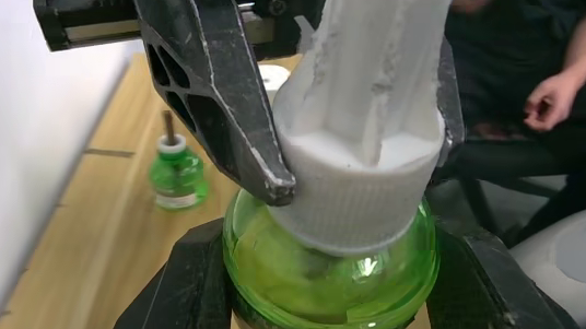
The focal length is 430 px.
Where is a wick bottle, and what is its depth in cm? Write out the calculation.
Position in the image: (174, 173)
Edges: (151, 165), (196, 154)
Apparent span = sqrt((196 - 151)^2 + (165 - 154)^2) = 46 px
Actual span: about 3.4 cm
Depth = focal length * actual span / apparent span = 430 * 3.4 / 46 = 31.8 cm
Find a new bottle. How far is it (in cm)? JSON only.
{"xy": [326, 291], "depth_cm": 6.9}
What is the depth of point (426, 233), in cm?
7.6
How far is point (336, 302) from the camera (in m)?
0.069
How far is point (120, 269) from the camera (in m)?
0.271
